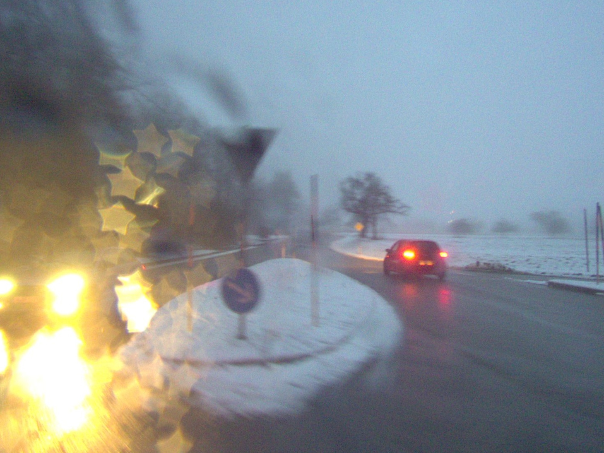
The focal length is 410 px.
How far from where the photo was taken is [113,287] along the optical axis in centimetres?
953

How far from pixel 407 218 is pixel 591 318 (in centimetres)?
5071

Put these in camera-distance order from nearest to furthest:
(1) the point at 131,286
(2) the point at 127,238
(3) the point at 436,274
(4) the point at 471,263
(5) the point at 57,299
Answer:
(5) the point at 57,299 → (1) the point at 131,286 → (3) the point at 436,274 → (4) the point at 471,263 → (2) the point at 127,238

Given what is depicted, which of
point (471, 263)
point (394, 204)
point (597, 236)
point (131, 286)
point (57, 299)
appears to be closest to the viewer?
point (57, 299)

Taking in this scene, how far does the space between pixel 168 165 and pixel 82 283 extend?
42.0m

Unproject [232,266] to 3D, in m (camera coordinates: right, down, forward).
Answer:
(-0.90, 0.51, 5.40)

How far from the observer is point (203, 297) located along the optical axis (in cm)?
1019

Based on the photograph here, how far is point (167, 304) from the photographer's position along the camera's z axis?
1056 cm

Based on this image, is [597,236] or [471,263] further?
[471,263]

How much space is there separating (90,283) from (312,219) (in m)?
5.24

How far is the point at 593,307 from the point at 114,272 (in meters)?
10.9

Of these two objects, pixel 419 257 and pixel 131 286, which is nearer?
pixel 131 286

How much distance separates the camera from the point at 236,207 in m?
64.5

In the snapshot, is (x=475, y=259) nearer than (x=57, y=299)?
No

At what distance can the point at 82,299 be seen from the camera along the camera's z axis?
27.6 feet

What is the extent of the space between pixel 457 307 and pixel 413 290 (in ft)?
10.9

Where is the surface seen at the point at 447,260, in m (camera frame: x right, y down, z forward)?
(4.92, 1.11, 13.82)

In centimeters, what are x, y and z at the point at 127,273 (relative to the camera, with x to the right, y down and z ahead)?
(-435, 113, 1036)

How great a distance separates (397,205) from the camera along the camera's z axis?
59.0 meters

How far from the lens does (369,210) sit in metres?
51.9

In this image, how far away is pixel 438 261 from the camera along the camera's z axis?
13727 millimetres

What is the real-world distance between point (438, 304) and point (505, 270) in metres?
12.2

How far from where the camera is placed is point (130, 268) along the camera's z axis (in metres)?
10.6
